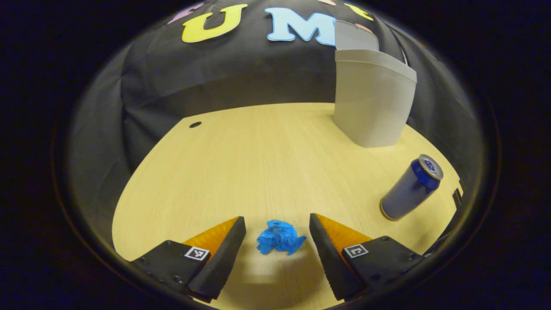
### Depth ordering question: the surface at (326, 165) in front of the surface at (231, 189) relative to the camera? (Y/N)
N.

### I'm trying to tell which is farther from the camera, the surface at (245, 122) or the surface at (366, 87).
The surface at (245, 122) is the more distant one.

### The surface at (372, 141) is how far from the camera?
About 30.4 cm from the camera.

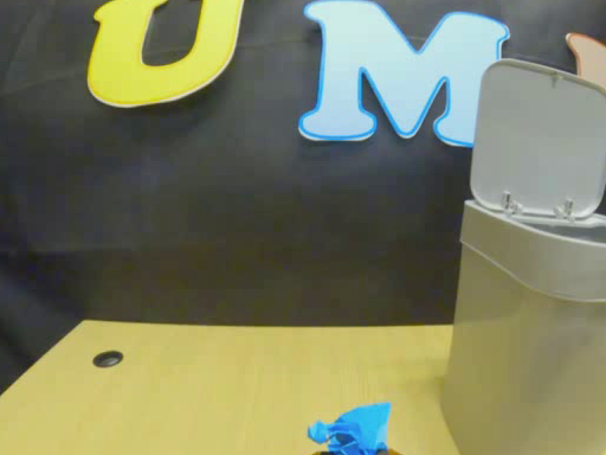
### Depth ordering question: the surface at (519, 446) in front of the surface at (436, 202) relative to the camera? (Y/N)
Y.

### I'm trying to tell which is farther from the camera, the surface at (543, 315) or the surface at (411, 359).
The surface at (411, 359) is the more distant one.

### The surface at (599, 68) is how far from the camera?
About 54.3 cm from the camera.

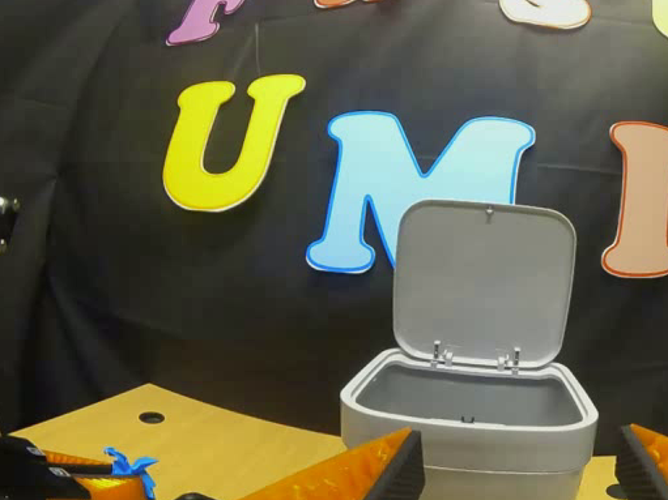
### Depth ordering question: the surface at (365, 372) in front of the surface at (341, 370) relative to the camera? (Y/N)
Y.

### I'm trying to tell which is farther from the camera, the surface at (485, 5) or the surface at (528, 302).
The surface at (485, 5) is the more distant one.

### The surface at (503, 63) is how far from the camera?
About 63.4 cm from the camera.

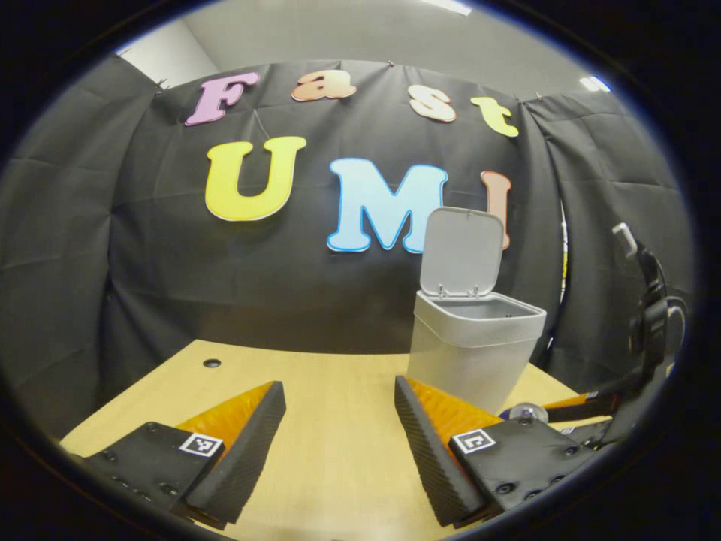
### Depth ordering question: the surface at (523, 263) in front of the surface at (486, 248) relative to the camera? (Y/N)
N.

### I'm trying to tell which is farther from the camera, the surface at (159, 180) or the surface at (369, 441).
The surface at (159, 180) is the more distant one.

### The surface at (405, 237) is how far from the camera?
About 73.0 cm from the camera.

